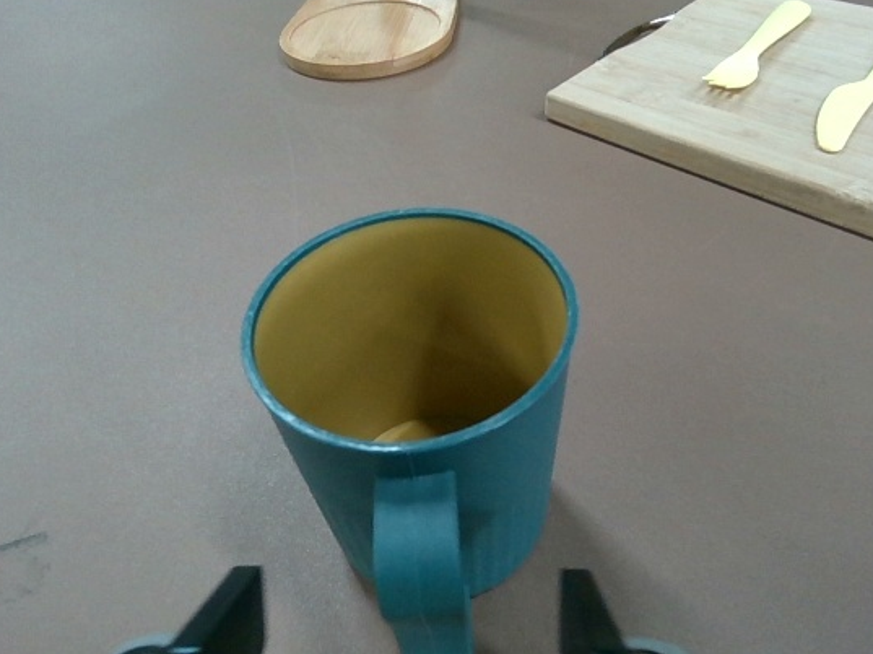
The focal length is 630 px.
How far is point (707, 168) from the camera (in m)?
0.347
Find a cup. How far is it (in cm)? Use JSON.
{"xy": [407, 340], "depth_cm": 21.5}
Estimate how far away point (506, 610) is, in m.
0.203
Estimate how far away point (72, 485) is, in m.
0.245
